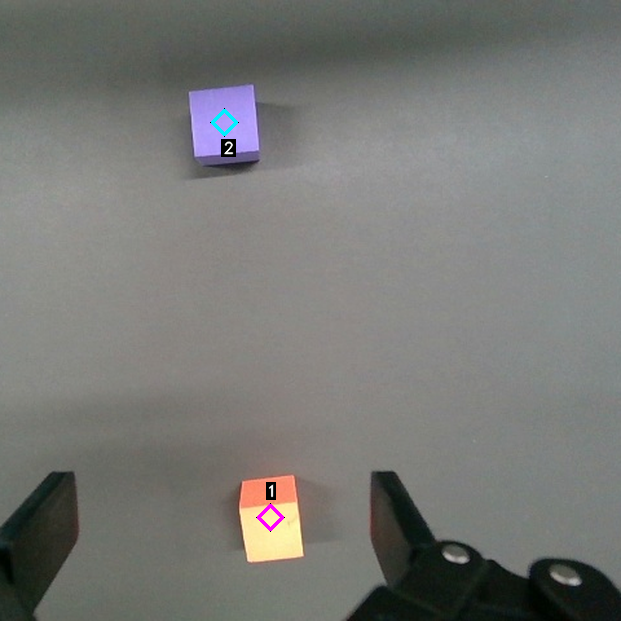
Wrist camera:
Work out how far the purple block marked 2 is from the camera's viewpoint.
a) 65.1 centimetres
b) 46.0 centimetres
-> b) 46.0 centimetres
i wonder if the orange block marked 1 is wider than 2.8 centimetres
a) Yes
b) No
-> a) Yes
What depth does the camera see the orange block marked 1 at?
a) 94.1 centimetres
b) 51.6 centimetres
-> b) 51.6 centimetres
